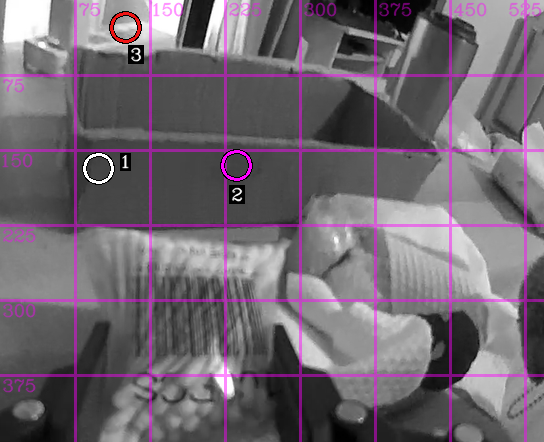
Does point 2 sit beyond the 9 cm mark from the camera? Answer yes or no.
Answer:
Yes.
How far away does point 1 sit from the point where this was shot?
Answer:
Looks like 17.6 cm.
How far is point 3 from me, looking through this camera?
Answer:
Roughly 44.8 cm.
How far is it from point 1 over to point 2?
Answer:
Looks like 7.0 cm.
